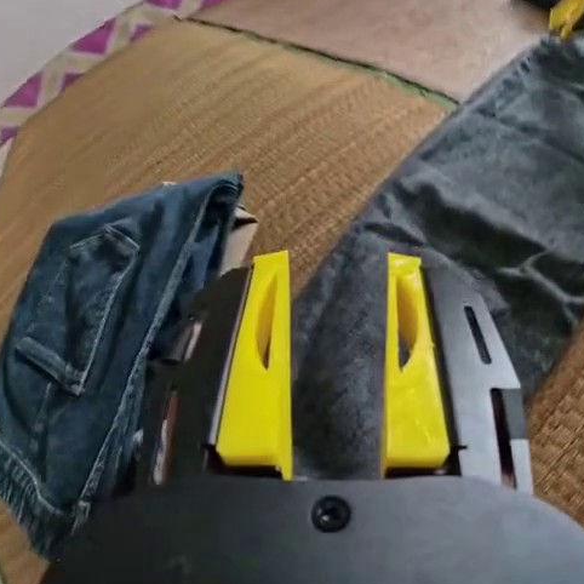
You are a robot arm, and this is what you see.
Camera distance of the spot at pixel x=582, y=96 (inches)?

16.2

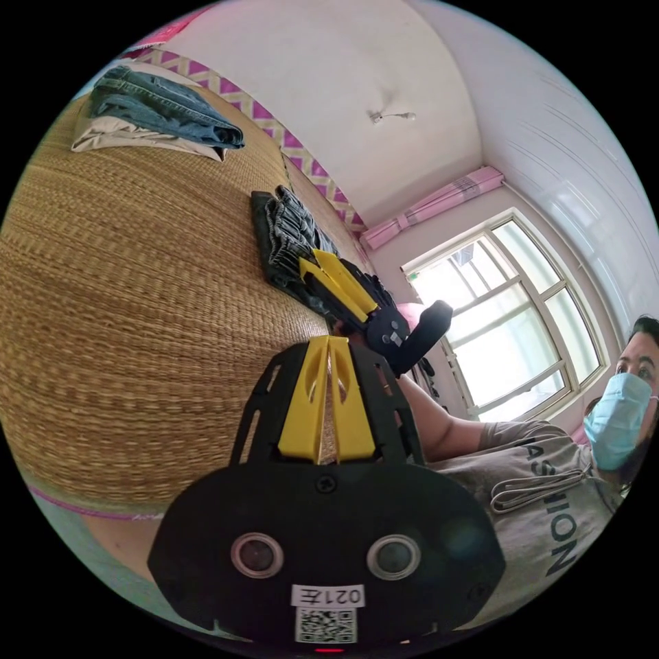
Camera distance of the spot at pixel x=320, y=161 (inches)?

77.1

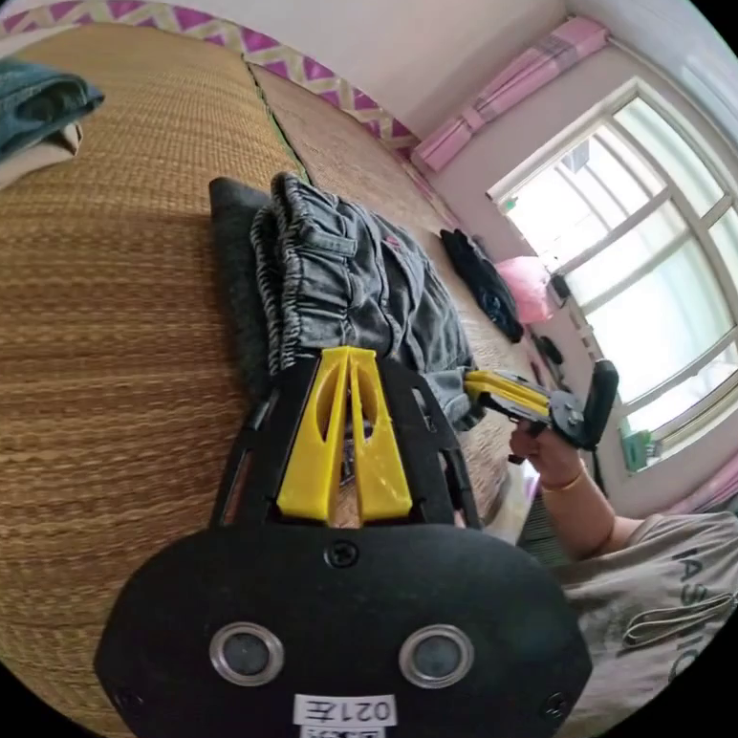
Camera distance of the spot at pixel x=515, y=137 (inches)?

68.1

